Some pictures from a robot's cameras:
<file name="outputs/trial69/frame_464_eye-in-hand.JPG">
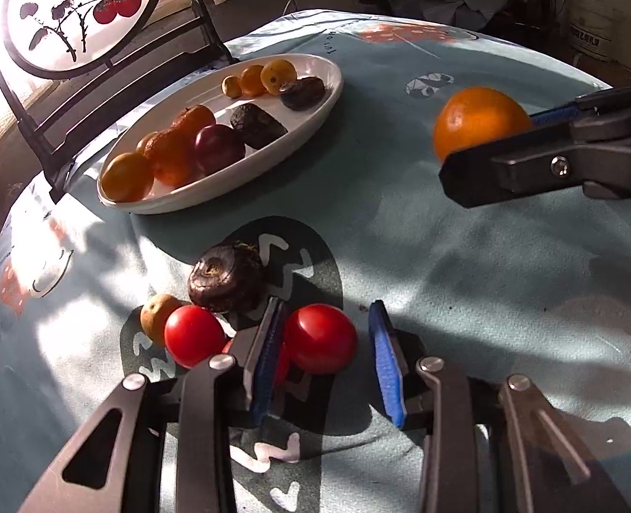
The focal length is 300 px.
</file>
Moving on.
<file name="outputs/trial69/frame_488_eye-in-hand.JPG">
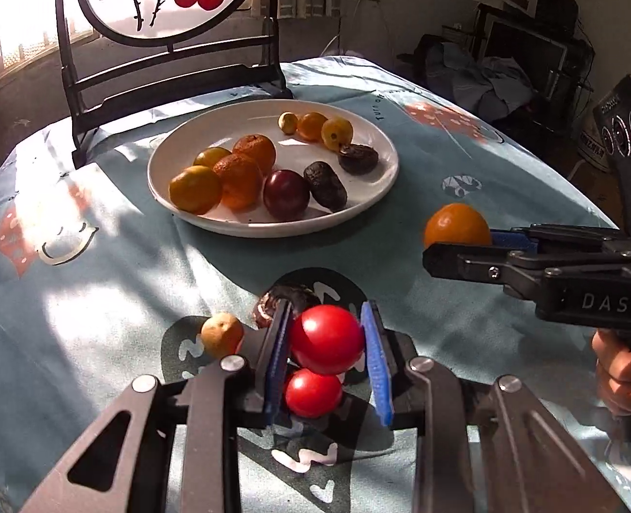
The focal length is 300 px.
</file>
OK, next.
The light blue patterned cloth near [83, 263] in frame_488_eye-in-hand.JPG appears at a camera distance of 21 centimetres.
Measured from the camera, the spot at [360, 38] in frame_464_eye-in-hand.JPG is 32 centimetres away.
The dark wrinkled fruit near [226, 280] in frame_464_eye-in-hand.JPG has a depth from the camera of 14 centimetres.
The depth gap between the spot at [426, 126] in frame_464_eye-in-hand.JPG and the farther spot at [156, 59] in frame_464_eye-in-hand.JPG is 55 centimetres.
